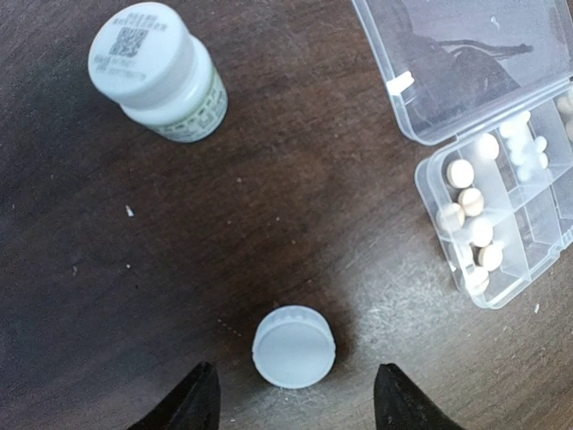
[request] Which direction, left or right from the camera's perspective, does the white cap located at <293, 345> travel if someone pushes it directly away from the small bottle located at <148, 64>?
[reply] Right.
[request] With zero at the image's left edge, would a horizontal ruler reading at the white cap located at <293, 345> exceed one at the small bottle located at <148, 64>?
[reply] Yes.
